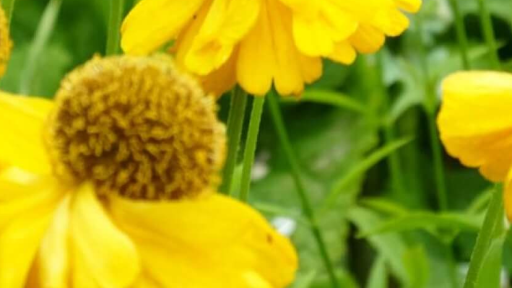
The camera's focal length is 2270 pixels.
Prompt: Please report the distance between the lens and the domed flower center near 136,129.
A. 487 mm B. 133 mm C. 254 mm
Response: C

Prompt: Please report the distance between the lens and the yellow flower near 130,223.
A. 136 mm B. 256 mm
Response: B

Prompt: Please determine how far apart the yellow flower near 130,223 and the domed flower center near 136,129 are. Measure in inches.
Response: 0.4 in.

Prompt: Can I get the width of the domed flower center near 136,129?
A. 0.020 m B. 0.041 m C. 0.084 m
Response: A

